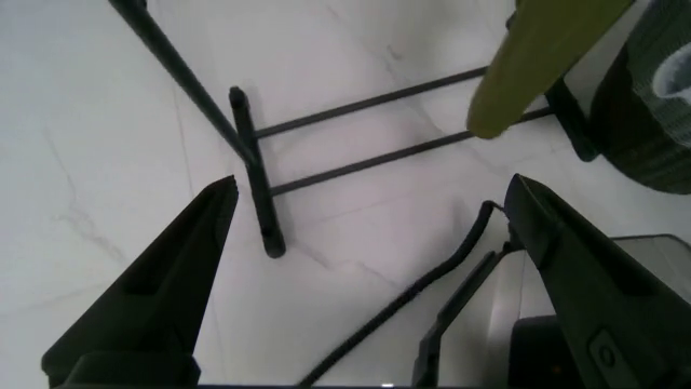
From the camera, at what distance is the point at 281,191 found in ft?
2.522

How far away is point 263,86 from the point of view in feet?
2.778

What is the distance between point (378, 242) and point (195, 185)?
0.417m

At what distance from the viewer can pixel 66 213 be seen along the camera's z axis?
768mm

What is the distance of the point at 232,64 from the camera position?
867mm

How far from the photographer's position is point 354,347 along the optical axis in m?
0.675

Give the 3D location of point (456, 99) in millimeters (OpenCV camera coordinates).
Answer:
(272, -222, 830)

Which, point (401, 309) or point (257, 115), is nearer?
point (401, 309)

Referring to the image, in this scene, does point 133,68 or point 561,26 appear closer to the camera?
point 561,26

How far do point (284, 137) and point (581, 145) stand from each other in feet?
2.184

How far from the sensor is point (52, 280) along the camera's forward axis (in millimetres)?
729

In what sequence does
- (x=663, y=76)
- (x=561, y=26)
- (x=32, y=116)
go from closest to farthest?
(x=561, y=26) → (x=663, y=76) → (x=32, y=116)

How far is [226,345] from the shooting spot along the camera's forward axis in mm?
684

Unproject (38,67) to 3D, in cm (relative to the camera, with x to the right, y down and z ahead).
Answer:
(-75.3, -31.5, 87.5)

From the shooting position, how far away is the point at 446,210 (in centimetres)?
75.3

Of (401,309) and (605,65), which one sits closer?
(401,309)

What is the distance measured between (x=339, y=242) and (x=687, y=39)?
648 millimetres

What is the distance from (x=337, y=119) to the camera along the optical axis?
0.818 metres

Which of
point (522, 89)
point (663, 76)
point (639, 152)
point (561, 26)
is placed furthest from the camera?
point (639, 152)

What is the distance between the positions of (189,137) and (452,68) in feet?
2.123

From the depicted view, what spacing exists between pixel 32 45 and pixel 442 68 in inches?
40.60

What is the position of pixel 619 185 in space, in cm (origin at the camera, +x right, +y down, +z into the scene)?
(61.4, -1.9, 76.8)

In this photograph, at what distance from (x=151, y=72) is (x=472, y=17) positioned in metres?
0.820
